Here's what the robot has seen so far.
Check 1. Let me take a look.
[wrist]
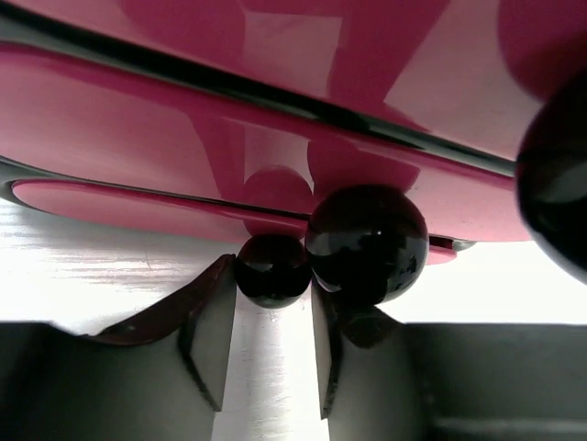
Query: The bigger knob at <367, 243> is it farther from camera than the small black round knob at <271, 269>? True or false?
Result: false
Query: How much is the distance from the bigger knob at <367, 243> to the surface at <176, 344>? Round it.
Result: A straight line from the bigger knob at <367, 243> to the surface at <176, 344> would be 5 cm long.
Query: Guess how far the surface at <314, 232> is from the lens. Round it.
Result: Seen from the camera, the surface at <314, 232> lies at a depth of 9 cm.
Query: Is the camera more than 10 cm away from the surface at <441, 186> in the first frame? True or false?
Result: false
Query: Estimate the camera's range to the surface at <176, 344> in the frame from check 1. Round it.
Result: The photo places the surface at <176, 344> in the frame from check 1 at a depth of 7 cm.
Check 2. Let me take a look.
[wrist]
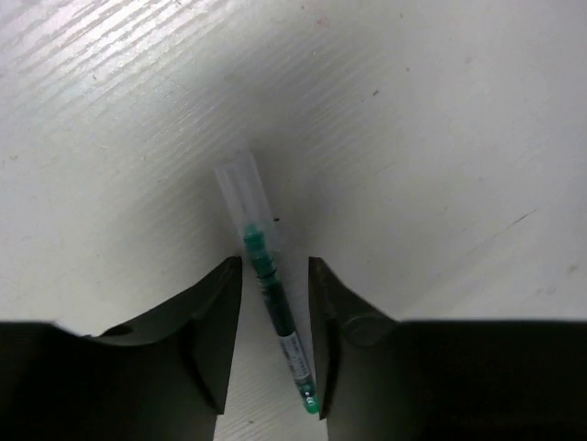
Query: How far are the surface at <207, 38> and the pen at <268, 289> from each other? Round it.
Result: Measured point to point, the surface at <207, 38> and the pen at <268, 289> are 10 cm apart.
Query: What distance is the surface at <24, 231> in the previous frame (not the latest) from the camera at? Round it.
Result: The distance from the camera to the surface at <24, 231> in the previous frame (not the latest) comes out to 14 cm.
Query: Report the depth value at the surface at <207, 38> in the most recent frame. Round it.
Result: Judging by eye, the surface at <207, 38> in the most recent frame is 11 cm from the camera.
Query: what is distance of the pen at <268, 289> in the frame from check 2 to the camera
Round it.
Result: The camera is separated from the pen at <268, 289> in the frame from check 2 by 15 cm.
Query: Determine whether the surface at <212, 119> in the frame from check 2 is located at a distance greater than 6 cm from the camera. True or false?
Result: true
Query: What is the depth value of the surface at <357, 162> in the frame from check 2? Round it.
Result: Judging by eye, the surface at <357, 162> in the frame from check 2 is 14 cm from the camera.
